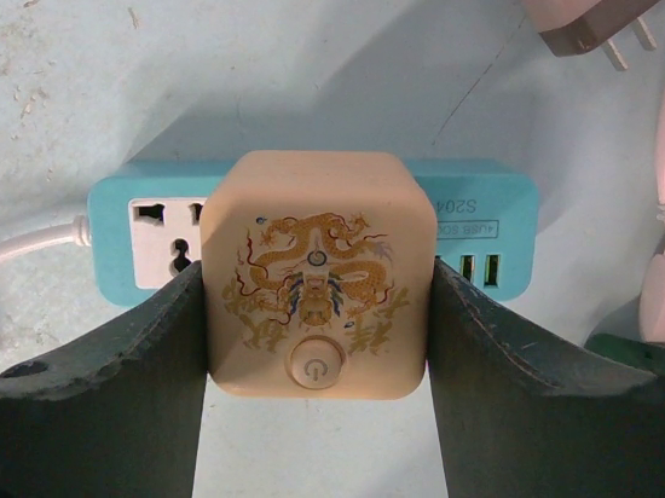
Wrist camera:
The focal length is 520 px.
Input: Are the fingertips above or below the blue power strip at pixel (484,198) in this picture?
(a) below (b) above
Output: a
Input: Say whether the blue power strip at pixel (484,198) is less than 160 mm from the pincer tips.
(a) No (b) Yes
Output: b
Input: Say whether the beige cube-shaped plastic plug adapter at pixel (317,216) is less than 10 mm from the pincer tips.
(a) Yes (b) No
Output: b
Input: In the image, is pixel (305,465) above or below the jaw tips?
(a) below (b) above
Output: a
